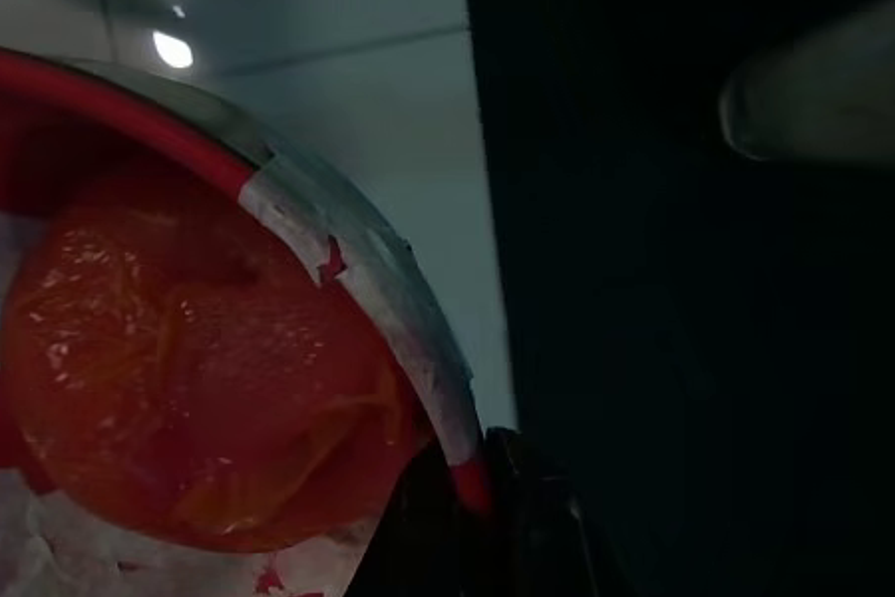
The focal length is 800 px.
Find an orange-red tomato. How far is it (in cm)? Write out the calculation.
Pixel: (215, 400)
Endpoints: (29, 254), (365, 515)
Span in the image = sqrt((365 - 29)^2 + (515 - 254)^2) = 425 px
True span: about 7.6 cm
Depth = focal length * true span / span in the image = 800 * 7.6 / 425 = 14.3 cm
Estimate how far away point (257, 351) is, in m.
0.134
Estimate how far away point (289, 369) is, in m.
0.133
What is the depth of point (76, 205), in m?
0.135
